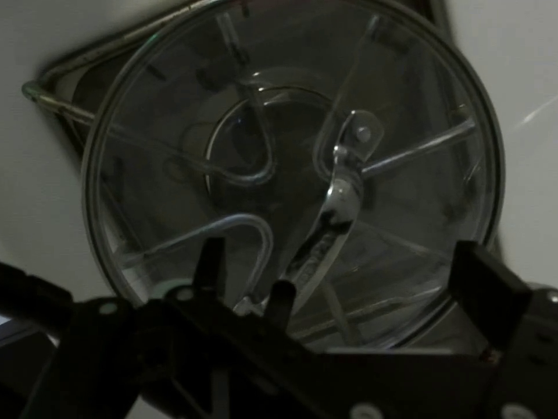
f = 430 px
For the point at (533, 261) versus the point at (67, 224), closer to the camera is the point at (67, 224).
The picture puts the point at (53, 372) at a depth of 8 centimeters.
From the point at (53, 372) to the point at (265, 57) it is 19 centimeters.
The actual distance between the point at (533, 261) and the point at (23, 172) is close to 32 centimeters.
Measured point to point, the point at (68, 170) and the point at (231, 140) are 9 centimeters apart.
The estimated depth of the point at (265, 57) from the camera is 23 centimeters.
